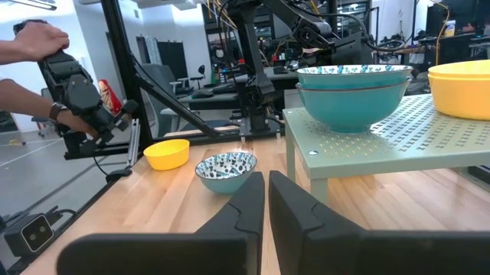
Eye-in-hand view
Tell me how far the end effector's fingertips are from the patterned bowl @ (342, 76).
That's about 164 mm.
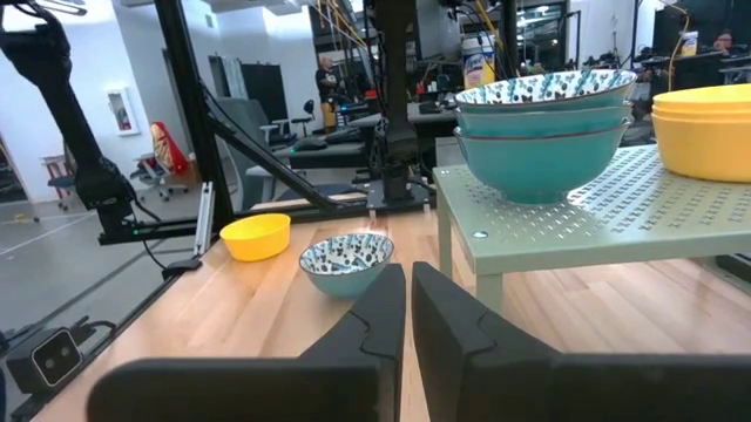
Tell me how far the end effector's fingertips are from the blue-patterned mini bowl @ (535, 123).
That's about 165 mm.
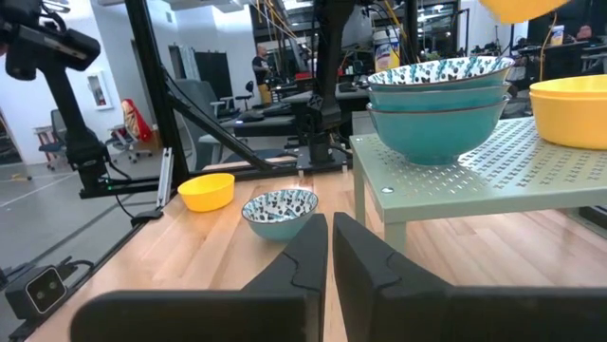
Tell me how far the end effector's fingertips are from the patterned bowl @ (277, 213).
That's about 419 mm.
